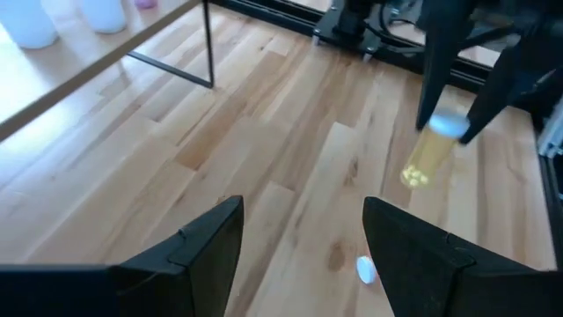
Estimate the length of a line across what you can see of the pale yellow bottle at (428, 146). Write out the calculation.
Actual span ≈ 2.6 cm
Opposite edges: (418, 139), (446, 158)
Span in pixels = √((446 − 418)² + (158 − 139)²) = 34 px
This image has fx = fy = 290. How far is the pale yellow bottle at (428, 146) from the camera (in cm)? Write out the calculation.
Depth = focal length × actual span ÷ span in pixels = 290 × 2.6 ÷ 34 = 22.2 cm
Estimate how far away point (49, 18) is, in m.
0.269
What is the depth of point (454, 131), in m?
0.210
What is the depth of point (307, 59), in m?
0.530
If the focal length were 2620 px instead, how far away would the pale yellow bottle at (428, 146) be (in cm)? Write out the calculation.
Depth = focal length × actual span ÷ span in pixels = 2620 × 2.6 ÷ 34 = 200.4 cm
